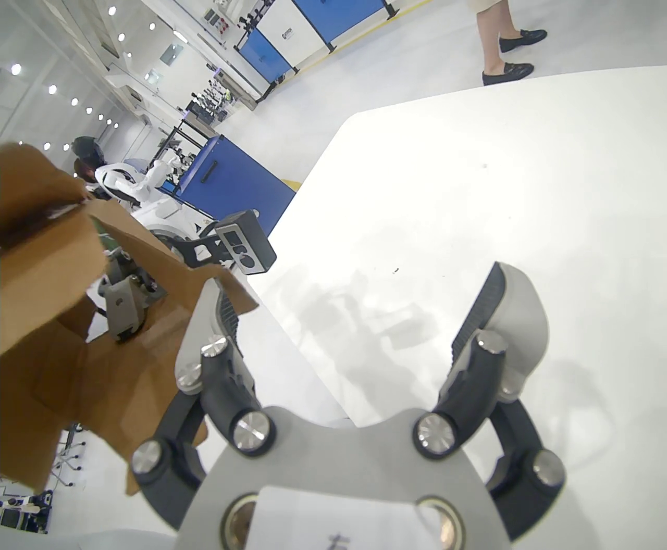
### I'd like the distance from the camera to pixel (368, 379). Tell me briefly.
Roughly 0.34 metres from the viewpoint.

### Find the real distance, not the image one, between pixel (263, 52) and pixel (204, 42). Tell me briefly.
1.02 metres or so.

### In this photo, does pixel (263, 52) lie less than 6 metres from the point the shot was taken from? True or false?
true

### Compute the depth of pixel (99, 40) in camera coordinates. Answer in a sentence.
Pixel (99, 40) sits about 4.19 metres away.

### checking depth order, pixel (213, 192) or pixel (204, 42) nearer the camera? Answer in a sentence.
Pretty sure it's pixel (213, 192).

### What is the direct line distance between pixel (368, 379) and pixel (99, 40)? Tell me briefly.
roughly 7.51 metres

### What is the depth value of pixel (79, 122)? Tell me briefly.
Approximately 4.37 metres.

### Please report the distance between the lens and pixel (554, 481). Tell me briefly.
0.05 metres, roughly.

